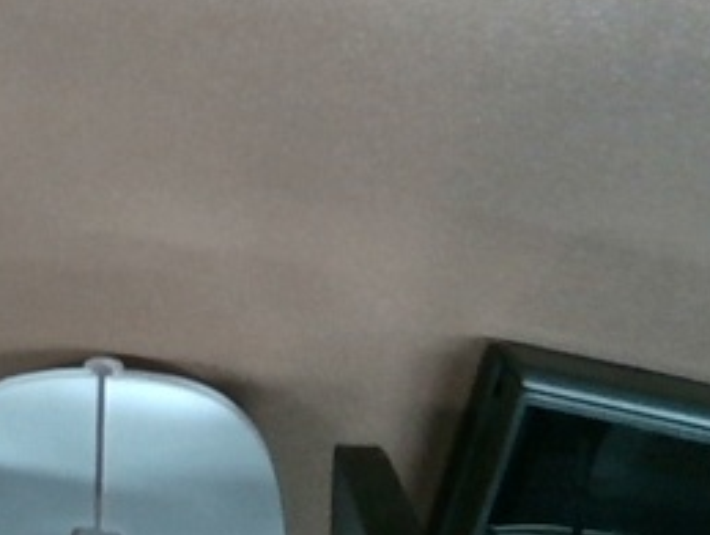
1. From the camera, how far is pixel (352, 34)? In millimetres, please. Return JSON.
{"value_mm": 156}
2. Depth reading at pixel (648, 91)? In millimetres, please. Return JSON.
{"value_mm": 169}
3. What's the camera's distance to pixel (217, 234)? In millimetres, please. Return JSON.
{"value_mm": 161}
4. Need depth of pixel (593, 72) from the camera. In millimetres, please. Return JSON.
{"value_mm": 166}
